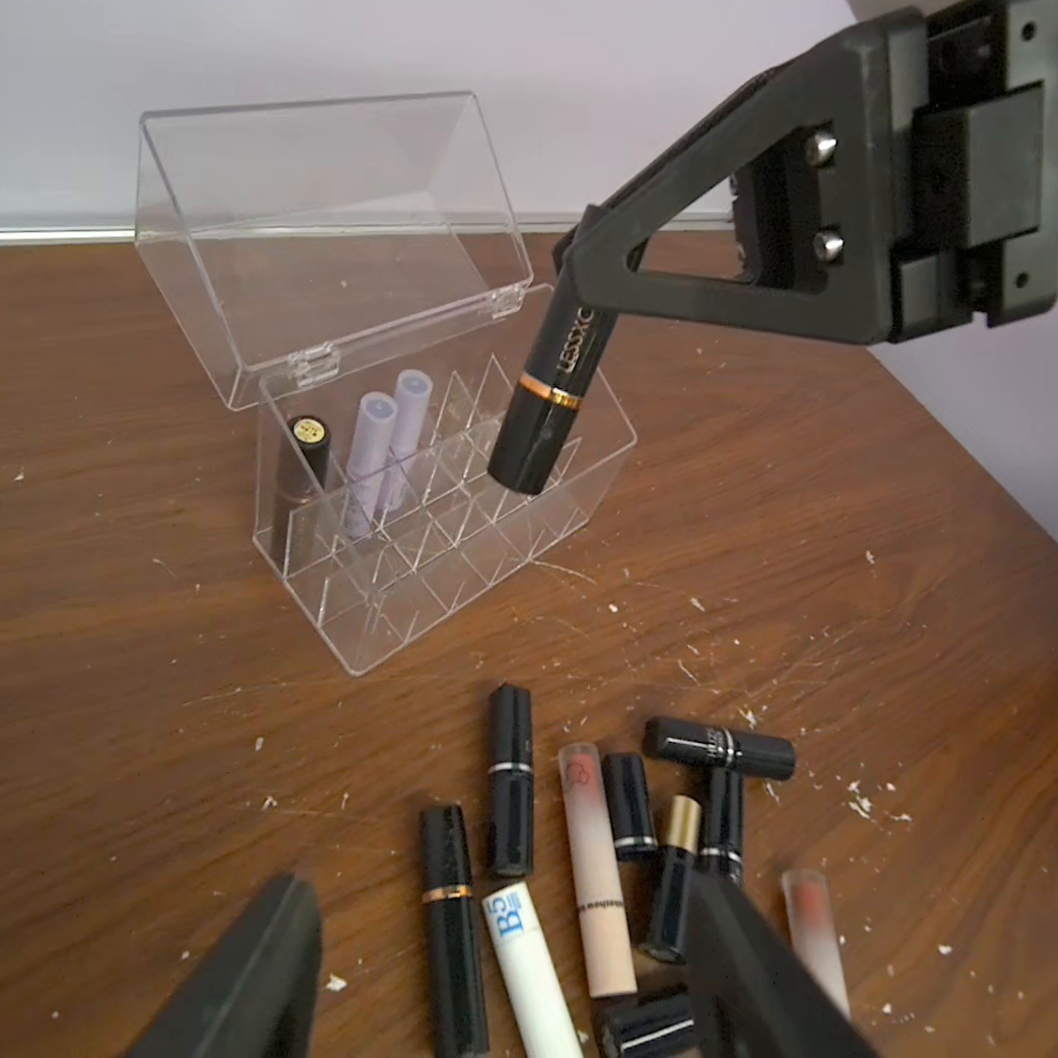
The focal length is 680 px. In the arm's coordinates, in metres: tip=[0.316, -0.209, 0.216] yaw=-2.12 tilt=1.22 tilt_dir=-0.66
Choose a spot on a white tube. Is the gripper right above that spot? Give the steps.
White tube: at (524, 959)
Where the gripper would land: (323, 1055)
Error right in the picture ~ 0.068 m
Error up in the picture ~ 0.027 m
Picture right, in the arm's axes = (cos(yaw), sin(yaw)) = (cos(-2.12), sin(-2.12)) = (-0.522, -0.853)
Picture up, in the arm's axes = (-sin(yaw), cos(yaw)) = (0.853, -0.522)
Move = error right * picture right + error up * picture up = 0.068 * (-0.522, -0.853) + 0.027 * (0.853, -0.522) = (-0.012, -0.072) m
Target = tip + move = (0.316, -0.209) + (-0.012, -0.072) = (0.304, -0.281) m
Length of the move = sqrt((-0.012)**2 + (-0.072)**2) = 0.073 m
Lined up (within 0.02 m)? 0.073 >= 0.02, so no
